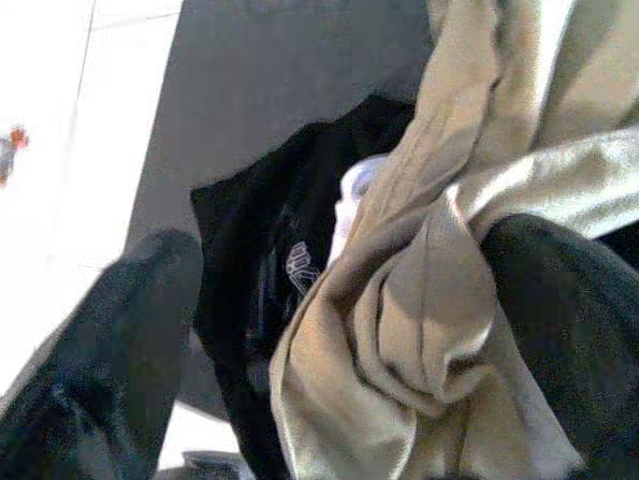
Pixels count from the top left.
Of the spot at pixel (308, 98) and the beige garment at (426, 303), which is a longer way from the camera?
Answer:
The spot at pixel (308, 98)
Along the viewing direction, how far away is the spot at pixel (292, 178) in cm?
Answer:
27.4 cm
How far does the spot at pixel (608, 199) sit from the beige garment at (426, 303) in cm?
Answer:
5.0 cm
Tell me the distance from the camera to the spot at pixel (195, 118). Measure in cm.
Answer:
34.6 cm
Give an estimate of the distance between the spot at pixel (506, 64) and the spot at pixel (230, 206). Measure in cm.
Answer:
20.8 cm
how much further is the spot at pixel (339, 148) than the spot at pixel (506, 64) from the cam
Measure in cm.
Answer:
11.8 cm
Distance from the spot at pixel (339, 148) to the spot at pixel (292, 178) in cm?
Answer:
4.7 cm
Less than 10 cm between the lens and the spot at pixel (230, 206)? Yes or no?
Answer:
No
